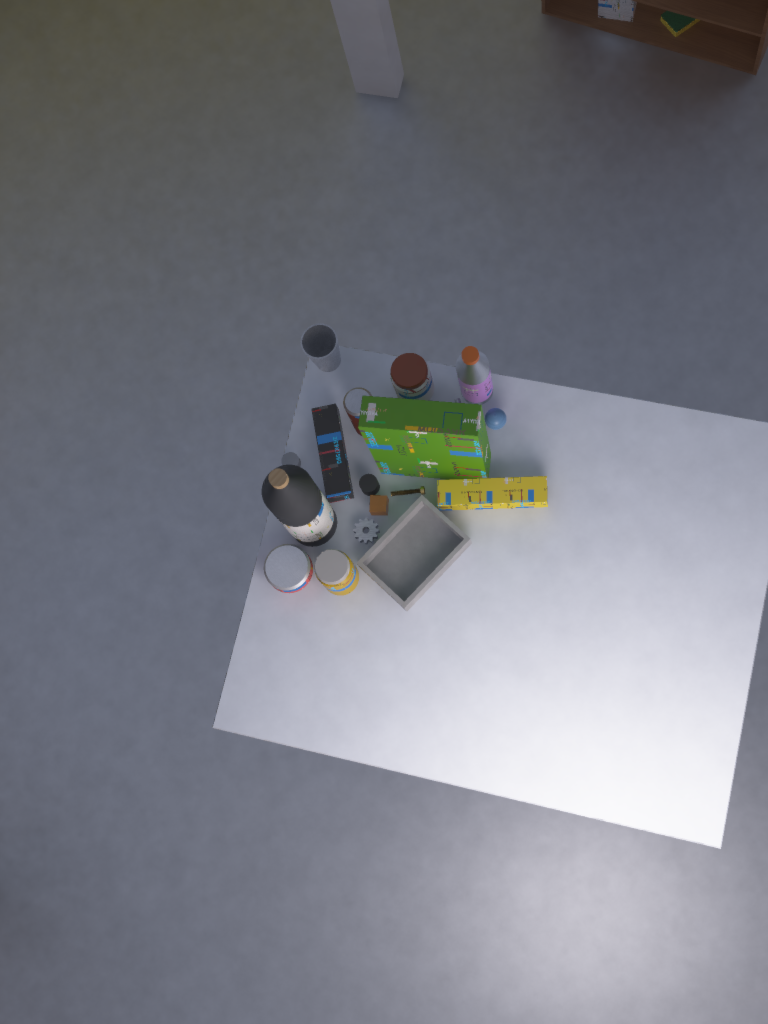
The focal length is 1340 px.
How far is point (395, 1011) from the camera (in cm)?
309.4
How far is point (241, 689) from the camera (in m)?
2.37
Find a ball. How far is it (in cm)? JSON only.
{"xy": [495, 418], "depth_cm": 239.1}
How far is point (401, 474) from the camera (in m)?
2.42
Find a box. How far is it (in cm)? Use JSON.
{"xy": [492, 493], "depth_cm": 236.1}
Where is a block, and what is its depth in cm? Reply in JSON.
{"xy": [379, 505], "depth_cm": 239.0}
